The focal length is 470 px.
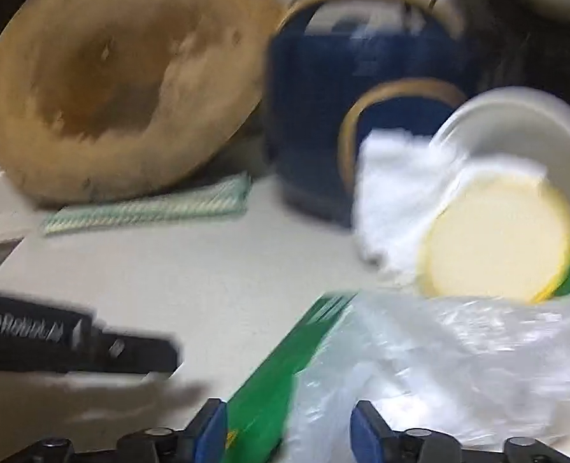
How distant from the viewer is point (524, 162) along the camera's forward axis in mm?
322

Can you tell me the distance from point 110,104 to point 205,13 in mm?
152

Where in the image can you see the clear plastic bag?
(446, 365)

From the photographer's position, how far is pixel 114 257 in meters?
0.42

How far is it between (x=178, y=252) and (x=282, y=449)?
0.817 feet

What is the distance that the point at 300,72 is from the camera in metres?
0.39

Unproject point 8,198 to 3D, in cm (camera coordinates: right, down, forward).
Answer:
(-39.1, -5.9, 58.1)

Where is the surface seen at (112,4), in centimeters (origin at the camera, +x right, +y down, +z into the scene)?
(-20.5, -28.2, 49.3)

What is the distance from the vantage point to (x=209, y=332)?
0.981 ft

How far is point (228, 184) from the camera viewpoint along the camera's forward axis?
0.55 meters

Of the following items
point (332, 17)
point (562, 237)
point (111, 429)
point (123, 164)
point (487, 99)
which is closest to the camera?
point (111, 429)

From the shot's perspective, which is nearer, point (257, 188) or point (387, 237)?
point (387, 237)

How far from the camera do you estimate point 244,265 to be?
0.38 metres

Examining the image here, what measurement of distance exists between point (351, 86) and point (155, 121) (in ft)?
0.82

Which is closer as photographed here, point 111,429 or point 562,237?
point 111,429

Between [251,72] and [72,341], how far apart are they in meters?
0.42

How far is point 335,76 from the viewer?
0.37 metres

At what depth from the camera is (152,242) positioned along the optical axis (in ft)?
1.46
